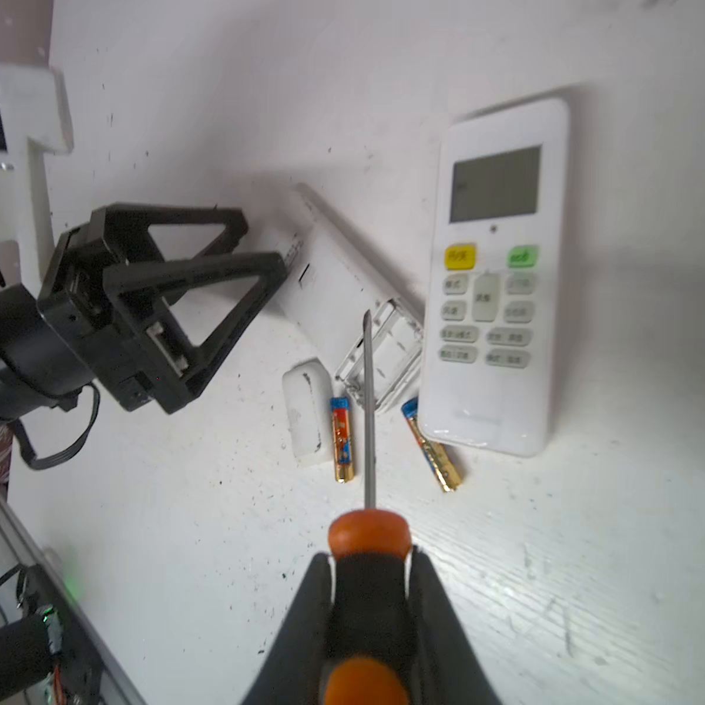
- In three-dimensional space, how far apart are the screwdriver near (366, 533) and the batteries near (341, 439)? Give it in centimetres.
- Roughly 13 cm.
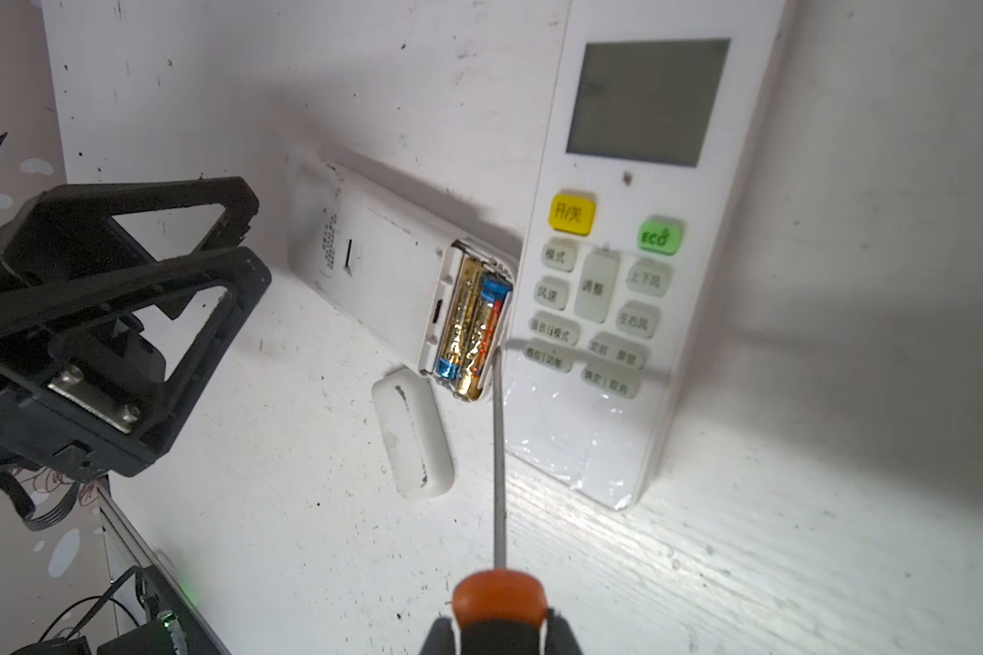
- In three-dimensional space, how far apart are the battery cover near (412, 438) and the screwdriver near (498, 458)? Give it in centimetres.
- Roughly 7 cm.
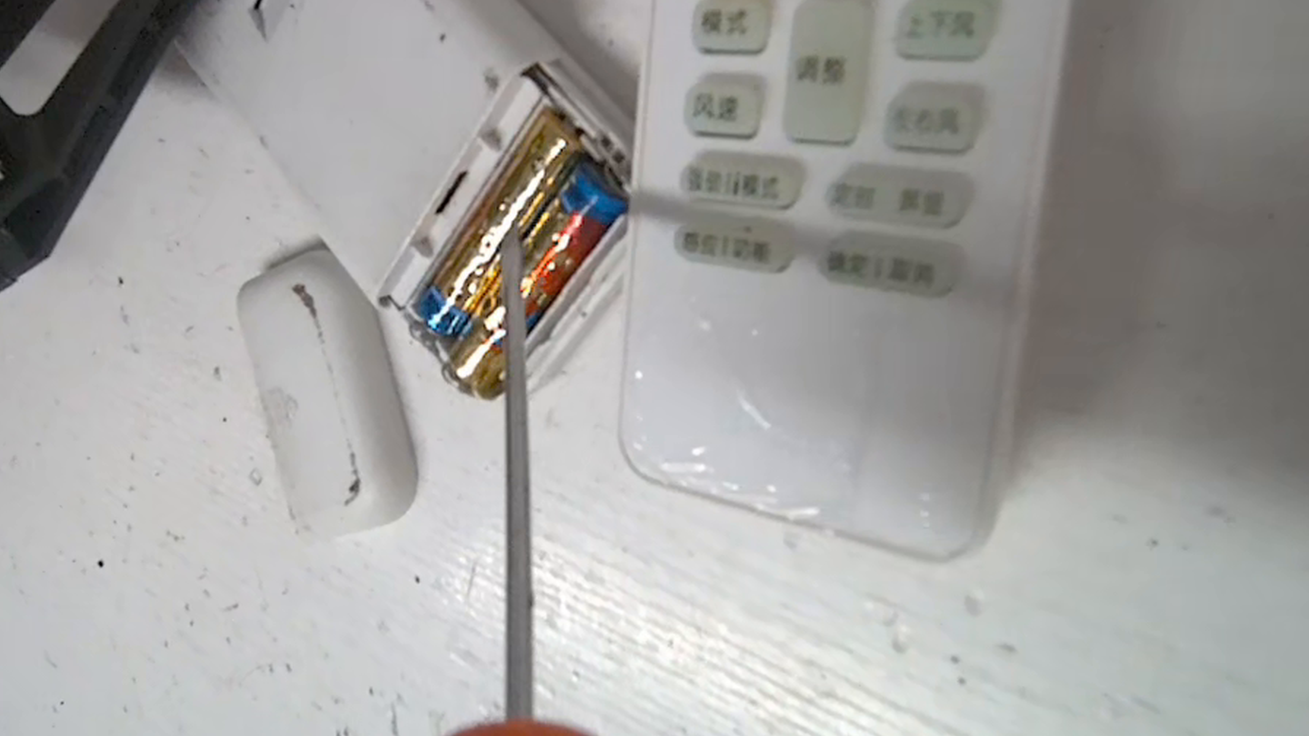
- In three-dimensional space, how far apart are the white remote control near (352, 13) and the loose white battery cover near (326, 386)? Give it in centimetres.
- Roughly 7 cm.
